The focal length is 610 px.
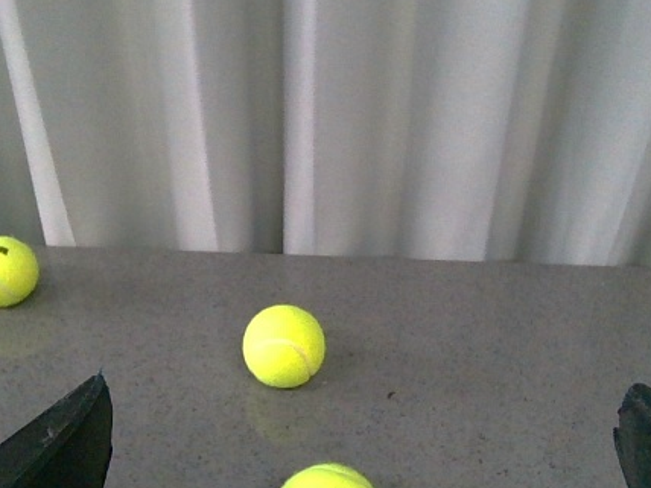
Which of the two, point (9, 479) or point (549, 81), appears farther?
point (549, 81)

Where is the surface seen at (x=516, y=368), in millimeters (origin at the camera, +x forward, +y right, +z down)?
(535, 168, 110)

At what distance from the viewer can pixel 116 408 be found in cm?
47.0

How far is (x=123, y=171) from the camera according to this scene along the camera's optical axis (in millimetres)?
684

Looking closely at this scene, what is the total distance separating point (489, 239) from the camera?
2.345 feet

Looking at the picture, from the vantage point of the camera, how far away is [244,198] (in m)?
0.68

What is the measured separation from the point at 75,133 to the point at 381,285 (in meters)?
0.36

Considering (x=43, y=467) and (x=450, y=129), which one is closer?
(x=43, y=467)

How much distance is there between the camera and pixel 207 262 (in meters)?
0.68

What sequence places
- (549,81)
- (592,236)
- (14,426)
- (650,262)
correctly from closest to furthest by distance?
(14,426) → (549,81) → (592,236) → (650,262)

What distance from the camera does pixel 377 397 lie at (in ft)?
1.62

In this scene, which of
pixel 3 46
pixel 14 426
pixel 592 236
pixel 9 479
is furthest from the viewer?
pixel 592 236

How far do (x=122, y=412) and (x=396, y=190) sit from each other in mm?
383

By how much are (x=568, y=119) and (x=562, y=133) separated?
0.02 metres

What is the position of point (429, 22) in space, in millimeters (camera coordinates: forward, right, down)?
(592, 100, -214)

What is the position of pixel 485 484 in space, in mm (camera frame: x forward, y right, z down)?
(422, 112, 169)

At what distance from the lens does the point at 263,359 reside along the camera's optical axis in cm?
47.1

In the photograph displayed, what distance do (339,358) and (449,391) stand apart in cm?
9.9

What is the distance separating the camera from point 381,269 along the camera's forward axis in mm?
682

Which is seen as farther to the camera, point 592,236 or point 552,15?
point 592,236

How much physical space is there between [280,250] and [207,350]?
218 mm

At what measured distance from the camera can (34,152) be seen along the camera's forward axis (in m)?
0.63

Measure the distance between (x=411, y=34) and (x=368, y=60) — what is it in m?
0.05
